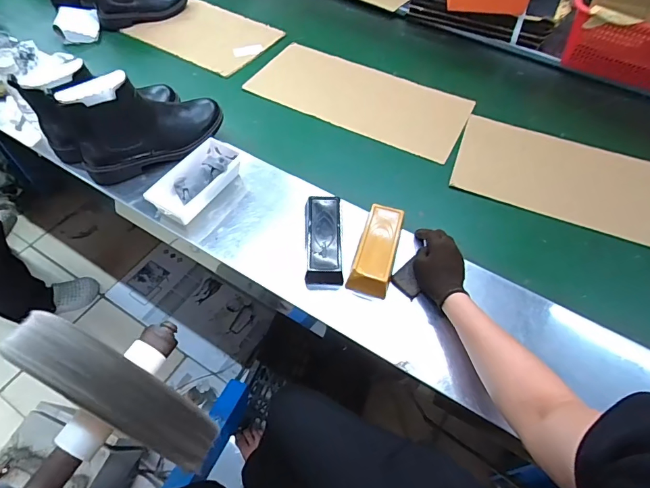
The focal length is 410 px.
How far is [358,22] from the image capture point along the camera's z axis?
1.148 metres

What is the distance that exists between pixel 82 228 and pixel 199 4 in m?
0.955

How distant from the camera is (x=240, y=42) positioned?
42.31 inches

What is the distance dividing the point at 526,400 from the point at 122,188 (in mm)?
742

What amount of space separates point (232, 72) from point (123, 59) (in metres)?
0.298

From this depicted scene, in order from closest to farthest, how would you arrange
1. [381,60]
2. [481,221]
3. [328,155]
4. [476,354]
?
[476,354], [481,221], [328,155], [381,60]

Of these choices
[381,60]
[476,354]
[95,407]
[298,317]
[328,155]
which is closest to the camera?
[95,407]

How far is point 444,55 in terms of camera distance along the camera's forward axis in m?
1.051

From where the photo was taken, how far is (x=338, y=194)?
3.124 ft

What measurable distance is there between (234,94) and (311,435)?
2.465 ft

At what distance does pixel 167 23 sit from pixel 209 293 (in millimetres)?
836

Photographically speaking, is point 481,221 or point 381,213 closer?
point 381,213

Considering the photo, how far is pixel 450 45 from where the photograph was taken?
1.064 m

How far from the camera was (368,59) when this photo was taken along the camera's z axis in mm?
1046

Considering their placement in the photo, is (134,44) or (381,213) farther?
(134,44)

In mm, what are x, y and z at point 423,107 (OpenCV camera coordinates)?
(227, -313, 928)

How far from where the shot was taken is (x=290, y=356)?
1120 mm

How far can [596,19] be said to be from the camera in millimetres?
843

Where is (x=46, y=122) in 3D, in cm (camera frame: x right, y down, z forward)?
(-49.6, -21.7, 72.1)

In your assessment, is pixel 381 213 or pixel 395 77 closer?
pixel 381 213

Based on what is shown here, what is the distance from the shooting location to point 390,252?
641 mm

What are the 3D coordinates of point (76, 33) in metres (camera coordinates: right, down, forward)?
(-0.637, -0.538, 1.036)

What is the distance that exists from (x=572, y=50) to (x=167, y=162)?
3.049ft
